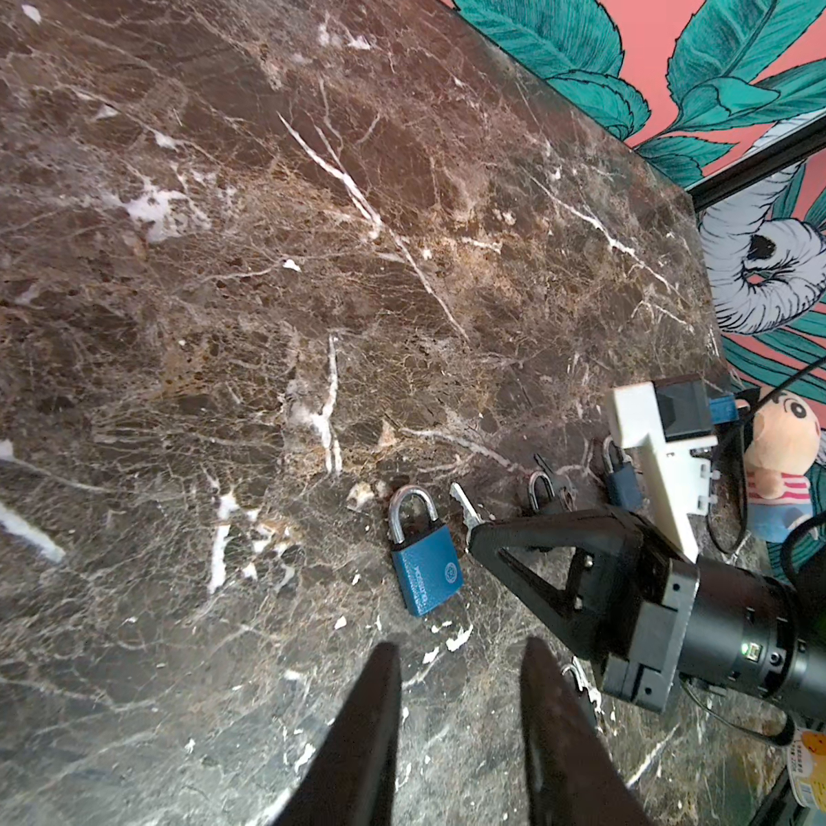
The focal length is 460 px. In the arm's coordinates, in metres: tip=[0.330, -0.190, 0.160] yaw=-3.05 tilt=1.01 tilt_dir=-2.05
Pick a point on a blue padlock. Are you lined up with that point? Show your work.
Blue padlock: pixel (425, 572)
Where the gripper would land if it went straight down: (227, 617)
Offset right in the picture ≈ 0.095 m
Offset up in the picture ≈ 0.015 m
Picture right, in the arm's axes = (cos(yaw), sin(yaw)) = (cos(-3.05), sin(-3.05)) = (-0.996, -0.091)
Picture up, in the arm's axes = (-sin(yaw), cos(yaw)) = (0.091, -0.996)
Move = offset right × picture right + offset up × picture up = 0.095 × (-0.996, -0.091) + 0.015 × (0.091, -0.996) = (-0.093, -0.024) m
Goal = tip + move = (0.330, -0.190) + (-0.093, -0.024) = (0.237, -0.214) m
Length of the move = √((-0.093)² + (-0.024)²) = 0.096 m
Lined up (within 0.02 m)? 0.096 ≥ 0.02, so no
